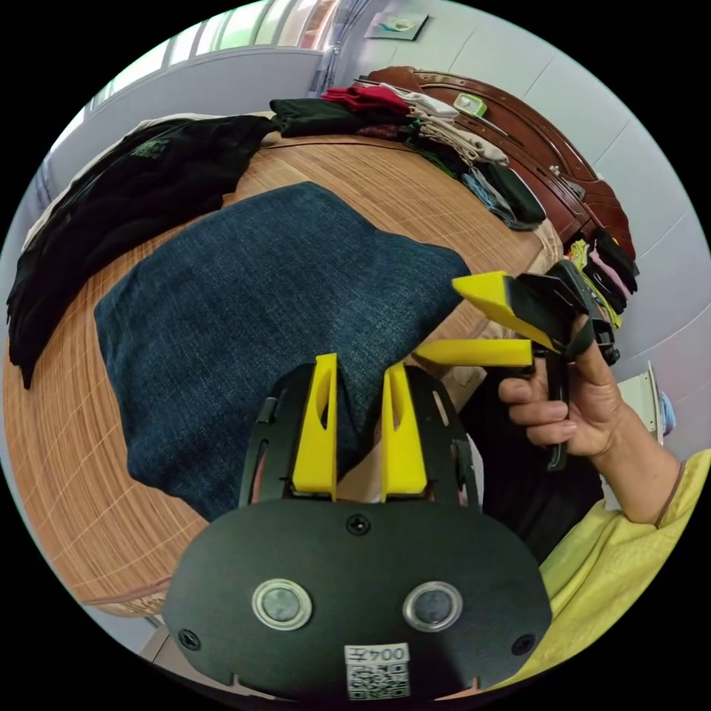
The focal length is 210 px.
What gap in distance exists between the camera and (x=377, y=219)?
1.411 ft

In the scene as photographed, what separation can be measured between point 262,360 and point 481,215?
95.8 cm

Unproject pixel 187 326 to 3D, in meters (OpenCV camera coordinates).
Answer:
(-0.183, -0.040, 0.180)

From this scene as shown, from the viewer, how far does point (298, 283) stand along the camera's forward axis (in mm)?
232

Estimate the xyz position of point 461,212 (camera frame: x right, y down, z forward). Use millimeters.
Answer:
(378, -546, 588)

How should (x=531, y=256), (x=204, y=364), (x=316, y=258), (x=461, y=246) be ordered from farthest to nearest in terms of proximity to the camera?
(x=531, y=256)
(x=461, y=246)
(x=316, y=258)
(x=204, y=364)

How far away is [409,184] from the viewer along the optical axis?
568 millimetres

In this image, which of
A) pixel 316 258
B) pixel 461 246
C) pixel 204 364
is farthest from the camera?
pixel 461 246

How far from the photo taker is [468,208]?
0.627 meters

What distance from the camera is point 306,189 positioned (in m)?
0.276

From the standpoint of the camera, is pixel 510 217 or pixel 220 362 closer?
pixel 220 362

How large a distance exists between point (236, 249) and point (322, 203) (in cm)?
16.0

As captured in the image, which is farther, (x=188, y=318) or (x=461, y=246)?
(x=461, y=246)

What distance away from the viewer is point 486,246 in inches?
20.83

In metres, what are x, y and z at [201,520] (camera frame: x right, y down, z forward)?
(-0.190, 0.192, 0.167)

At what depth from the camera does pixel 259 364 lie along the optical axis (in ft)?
0.646

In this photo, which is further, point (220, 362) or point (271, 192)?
point (271, 192)

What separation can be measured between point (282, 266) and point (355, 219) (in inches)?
5.90

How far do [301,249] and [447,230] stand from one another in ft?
1.547

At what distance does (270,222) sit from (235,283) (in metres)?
0.110

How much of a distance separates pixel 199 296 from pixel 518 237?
3.848ft

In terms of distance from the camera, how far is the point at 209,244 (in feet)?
0.672

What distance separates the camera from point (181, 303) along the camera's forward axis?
7.12 inches
